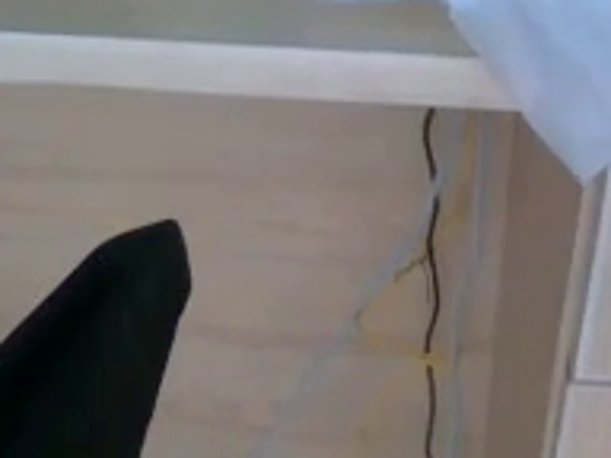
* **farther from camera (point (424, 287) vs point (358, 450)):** point (358, 450)
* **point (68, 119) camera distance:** 94.8 cm
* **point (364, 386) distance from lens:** 110.9 cm
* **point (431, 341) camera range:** 103.7 cm
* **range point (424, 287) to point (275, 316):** 16.0 cm
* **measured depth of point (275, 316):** 106.1 cm
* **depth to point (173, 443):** 121.9 cm
